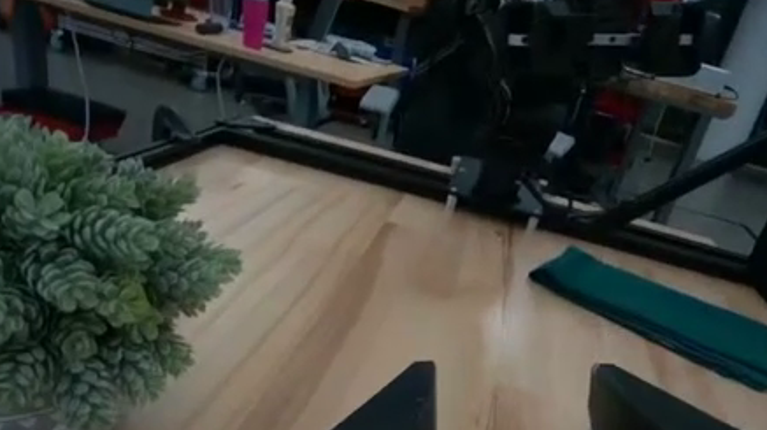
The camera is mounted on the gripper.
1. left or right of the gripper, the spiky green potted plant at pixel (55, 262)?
left
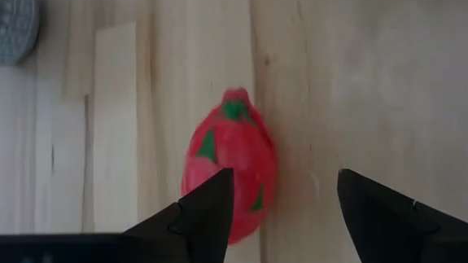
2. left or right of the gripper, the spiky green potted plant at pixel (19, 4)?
left
